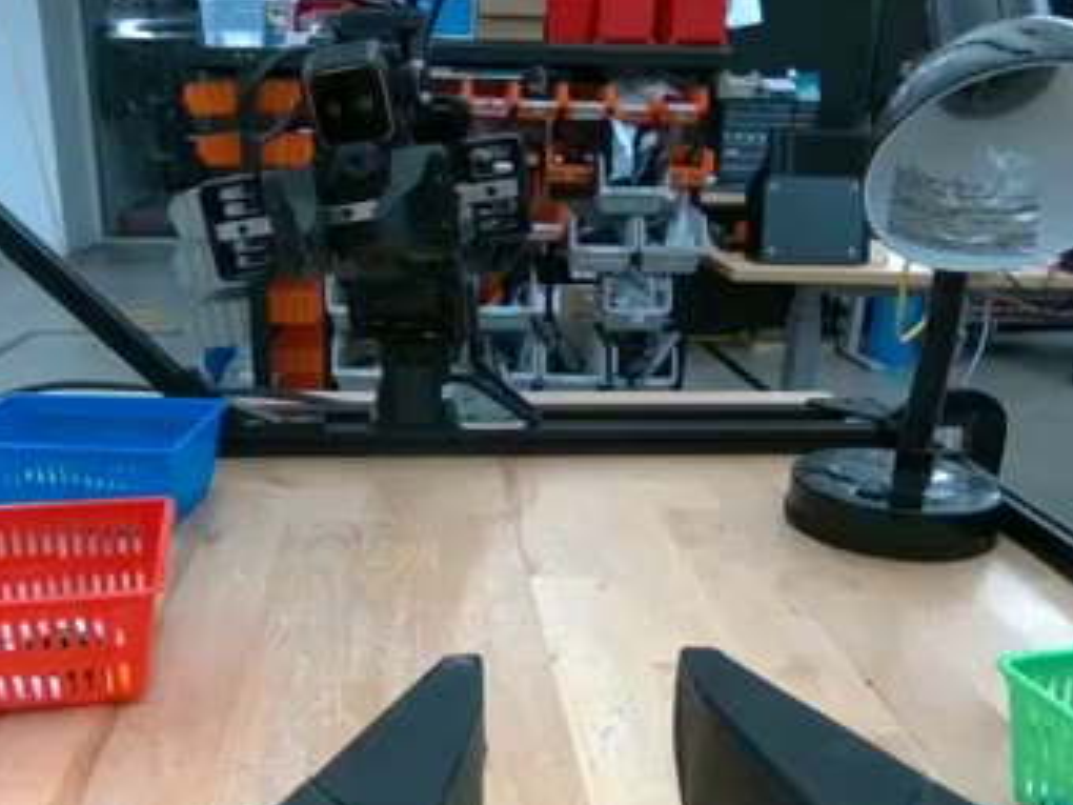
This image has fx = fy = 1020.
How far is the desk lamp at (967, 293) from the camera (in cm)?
51.2
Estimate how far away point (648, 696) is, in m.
0.45
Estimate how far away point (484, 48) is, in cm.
212.4
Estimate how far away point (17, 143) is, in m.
4.83
